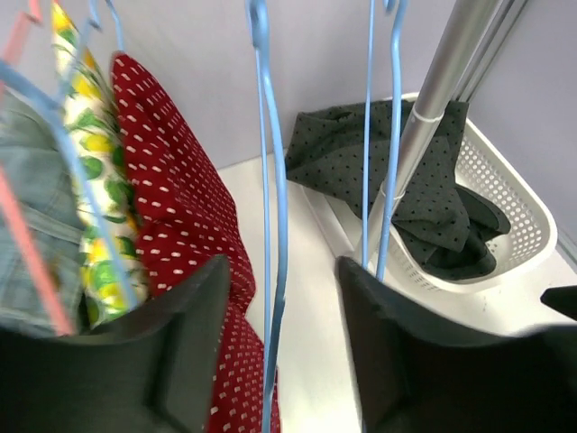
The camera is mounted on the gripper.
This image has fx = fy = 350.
Prompt: Which side, left or right, should the arm veer to avoid clipping the yellow flowered cloth at (91, 124)?
Response: right

Prompt: Compared with the spot now at the image centre, does the grey dotted cloth at (445, 223) slip out of the picture later or earlier when the camera turns right?
Response: later

